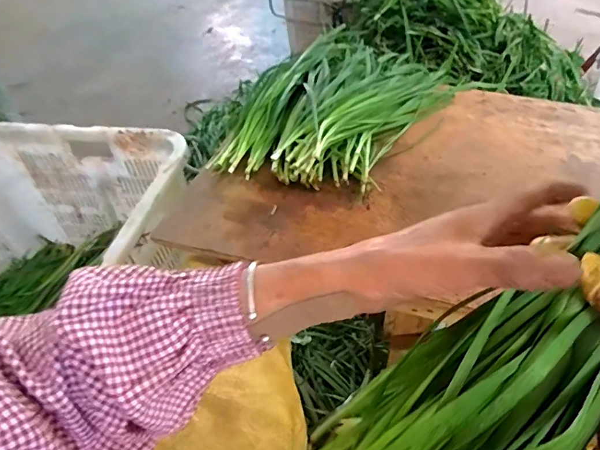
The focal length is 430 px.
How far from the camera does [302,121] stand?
1.976 feet

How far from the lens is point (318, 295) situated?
23.5cm

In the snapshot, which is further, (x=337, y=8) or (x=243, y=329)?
(x=337, y=8)

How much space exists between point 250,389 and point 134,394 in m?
0.203

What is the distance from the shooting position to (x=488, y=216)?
0.234 m

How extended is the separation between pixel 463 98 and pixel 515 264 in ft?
1.907

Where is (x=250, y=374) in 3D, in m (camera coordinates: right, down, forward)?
(-0.049, 0.148, 0.426)

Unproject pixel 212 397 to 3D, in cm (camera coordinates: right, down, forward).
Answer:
(-8.1, 16.0, 40.0)

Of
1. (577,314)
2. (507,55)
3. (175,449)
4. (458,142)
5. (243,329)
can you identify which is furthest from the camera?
(507,55)

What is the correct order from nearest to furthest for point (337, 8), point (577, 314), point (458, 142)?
point (577, 314), point (458, 142), point (337, 8)

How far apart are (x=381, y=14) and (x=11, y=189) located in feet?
3.139

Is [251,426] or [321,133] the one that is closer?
[251,426]

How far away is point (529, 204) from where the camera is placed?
24.6cm

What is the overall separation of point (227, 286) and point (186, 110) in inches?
61.79

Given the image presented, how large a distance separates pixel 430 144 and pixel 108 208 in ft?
2.475

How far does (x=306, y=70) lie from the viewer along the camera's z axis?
70.4 centimetres

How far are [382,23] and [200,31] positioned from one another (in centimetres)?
138.8

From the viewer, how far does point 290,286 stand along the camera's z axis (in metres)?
0.238

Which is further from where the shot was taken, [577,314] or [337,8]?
[337,8]

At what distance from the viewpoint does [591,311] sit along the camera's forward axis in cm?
20.1

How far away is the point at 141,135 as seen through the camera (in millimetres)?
880

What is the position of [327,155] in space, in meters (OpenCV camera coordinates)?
(0.038, -0.093, 0.586)

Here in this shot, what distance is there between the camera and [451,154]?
24.17 inches
